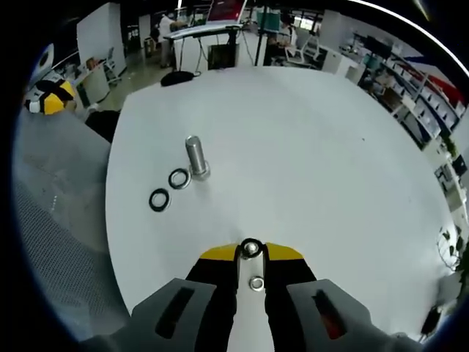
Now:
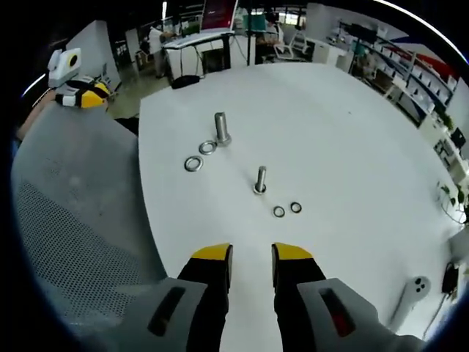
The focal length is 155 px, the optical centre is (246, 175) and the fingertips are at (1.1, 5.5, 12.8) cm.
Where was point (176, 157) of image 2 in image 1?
[143, 186]
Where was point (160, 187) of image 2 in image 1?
[122, 223]
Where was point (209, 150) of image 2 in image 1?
[180, 183]
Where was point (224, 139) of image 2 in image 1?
[200, 171]
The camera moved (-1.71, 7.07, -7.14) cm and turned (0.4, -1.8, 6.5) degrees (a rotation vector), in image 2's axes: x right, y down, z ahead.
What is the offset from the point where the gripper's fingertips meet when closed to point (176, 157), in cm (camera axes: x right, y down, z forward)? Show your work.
In image 1: (143, 186)
Lens distortion: too large to triangulate
Depth by eye ≈ 28.1 cm
Right of the camera ≈ -13.7 cm
Down from the camera ≈ -3.6 cm
From the fingertips = (right, down, depth) − fingertips = (-13.7, -3.6, 28.1) − (1.1, 5.5, 12.8) = (-14.8, -9.1, 15.3) cm
Between the fingers? no
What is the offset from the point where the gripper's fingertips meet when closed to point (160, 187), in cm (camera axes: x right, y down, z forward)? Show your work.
In image 1: (122, 223)
Lens distortion: too large to triangulate
Depth by eye ≈ 24.4 cm
Right of the camera ≈ -15.1 cm
Down from the camera ≈ 2.1 cm
From the fingertips = (right, down, depth) − fingertips = (-15.1, 2.1, 24.4) − (1.1, 5.5, 12.8) = (-16.2, -3.4, 11.6) cm
Between the fingers? no
